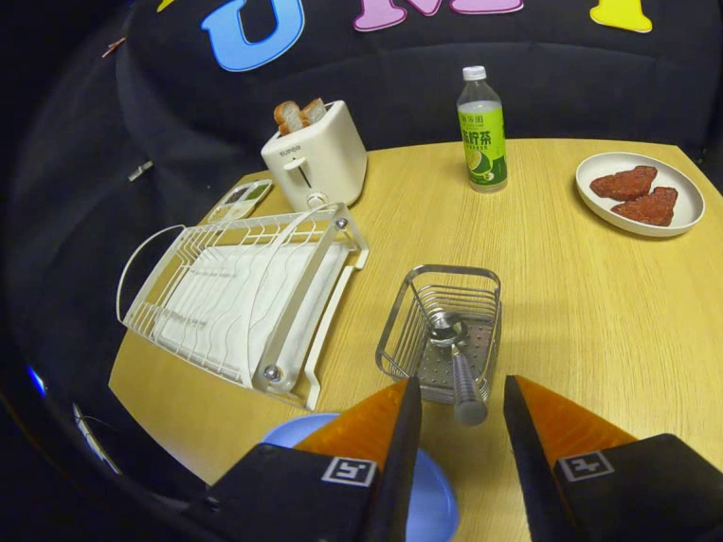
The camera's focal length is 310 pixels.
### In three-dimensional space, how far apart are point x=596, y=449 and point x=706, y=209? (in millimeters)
469 mm

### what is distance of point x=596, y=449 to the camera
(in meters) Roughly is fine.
0.06 m

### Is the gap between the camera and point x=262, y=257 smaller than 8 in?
No

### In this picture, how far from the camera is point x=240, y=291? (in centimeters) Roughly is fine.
46 cm

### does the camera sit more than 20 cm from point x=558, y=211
Yes

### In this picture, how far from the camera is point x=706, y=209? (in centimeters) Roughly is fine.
22 cm

